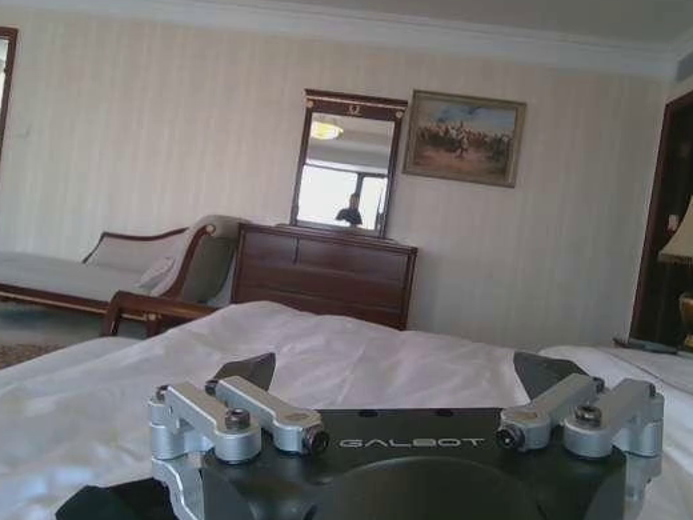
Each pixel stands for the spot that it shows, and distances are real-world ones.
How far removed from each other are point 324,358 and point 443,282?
256.4 centimetres

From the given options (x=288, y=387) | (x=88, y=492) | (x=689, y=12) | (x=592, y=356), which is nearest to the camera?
(x=88, y=492)

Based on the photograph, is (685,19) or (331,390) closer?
(331,390)

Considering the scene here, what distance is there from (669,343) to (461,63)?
2329mm

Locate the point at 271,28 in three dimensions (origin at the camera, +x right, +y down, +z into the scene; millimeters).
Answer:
(-542, -1669, 3756)

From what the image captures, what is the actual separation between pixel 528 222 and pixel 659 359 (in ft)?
7.138

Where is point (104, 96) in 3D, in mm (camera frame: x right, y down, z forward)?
(-1788, -1210, 3908)

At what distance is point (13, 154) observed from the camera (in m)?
3.995

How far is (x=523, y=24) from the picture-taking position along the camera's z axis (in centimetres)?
342.1

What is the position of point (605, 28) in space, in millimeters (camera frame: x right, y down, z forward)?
(1698, -1514, 3309)

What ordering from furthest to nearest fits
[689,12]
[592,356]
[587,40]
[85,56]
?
[85,56], [587,40], [689,12], [592,356]

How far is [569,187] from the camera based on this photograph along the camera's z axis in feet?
11.677

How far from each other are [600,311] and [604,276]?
0.241 metres

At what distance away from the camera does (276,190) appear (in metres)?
3.795

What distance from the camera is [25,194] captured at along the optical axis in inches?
157.30

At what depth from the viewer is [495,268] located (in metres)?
3.641

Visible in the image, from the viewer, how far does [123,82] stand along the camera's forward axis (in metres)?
3.889

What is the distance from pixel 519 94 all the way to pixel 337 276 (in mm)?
1797

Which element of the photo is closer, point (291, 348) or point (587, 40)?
point (291, 348)

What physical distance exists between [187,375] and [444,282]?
9.366ft

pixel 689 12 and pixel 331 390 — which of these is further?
pixel 689 12

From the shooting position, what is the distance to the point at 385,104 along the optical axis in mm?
3630

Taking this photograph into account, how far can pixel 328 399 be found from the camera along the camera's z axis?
0.967 meters
